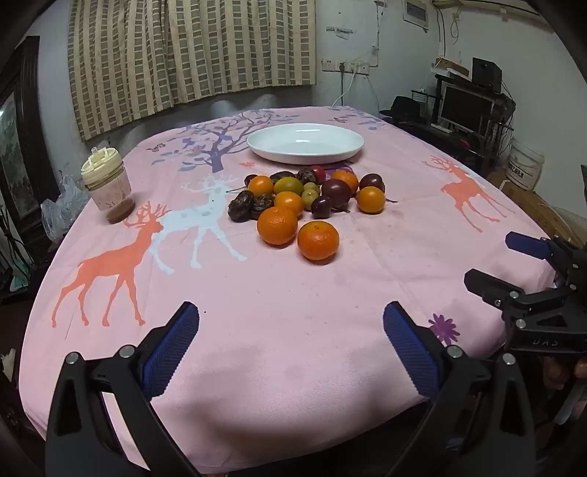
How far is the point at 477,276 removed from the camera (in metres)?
0.119

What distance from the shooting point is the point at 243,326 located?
18.1 centimetres

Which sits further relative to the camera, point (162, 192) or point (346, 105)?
point (346, 105)

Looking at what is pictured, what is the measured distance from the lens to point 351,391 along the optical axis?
13.0 cm

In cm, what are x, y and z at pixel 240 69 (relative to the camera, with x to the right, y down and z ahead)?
(-26.2, -89.9, 90.3)

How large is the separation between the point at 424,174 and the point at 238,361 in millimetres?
446

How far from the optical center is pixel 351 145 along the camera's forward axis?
1.547 ft

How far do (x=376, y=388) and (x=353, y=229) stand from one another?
0.182 m

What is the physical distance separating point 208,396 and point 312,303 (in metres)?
0.119

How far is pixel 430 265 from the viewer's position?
211 mm

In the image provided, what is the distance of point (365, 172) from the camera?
387 millimetres

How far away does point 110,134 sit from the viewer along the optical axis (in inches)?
35.95

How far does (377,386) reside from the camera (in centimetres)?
13.0

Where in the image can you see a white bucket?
(524, 165)

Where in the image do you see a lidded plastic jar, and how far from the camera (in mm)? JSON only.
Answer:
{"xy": [107, 187], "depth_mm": 268}

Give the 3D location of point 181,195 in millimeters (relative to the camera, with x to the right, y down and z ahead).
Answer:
(-188, -81, 354)

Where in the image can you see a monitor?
[466, 106]

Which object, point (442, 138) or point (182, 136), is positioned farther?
point (442, 138)

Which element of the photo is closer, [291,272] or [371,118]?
[291,272]

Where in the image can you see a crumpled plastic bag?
(61, 209)

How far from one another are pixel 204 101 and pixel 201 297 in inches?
48.59

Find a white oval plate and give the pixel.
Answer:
(256, 141)
